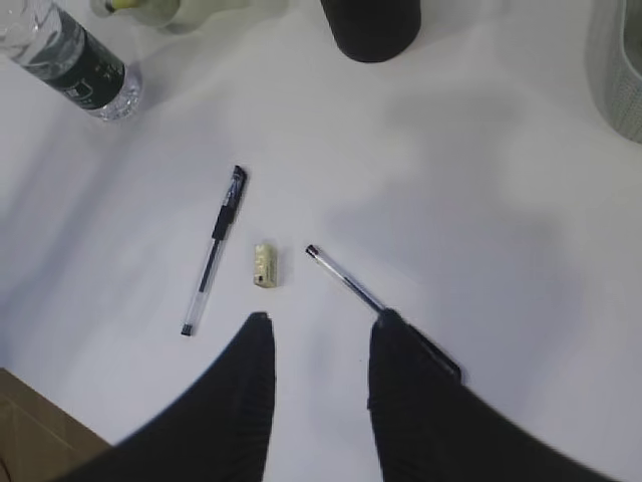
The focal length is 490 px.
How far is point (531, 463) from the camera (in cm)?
6.2
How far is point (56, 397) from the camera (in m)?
0.435
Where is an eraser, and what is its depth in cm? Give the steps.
Position in the image: (266, 265)
Edge pixels: (265, 242), (265, 287)
Size in pixels = 287 - 242 = 45 px
Physical size ≈ 3.6 cm
Depth = focal length * physical size / size in pixels = 490 * 3.6 / 45 = 39.2 cm
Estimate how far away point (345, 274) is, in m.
0.390
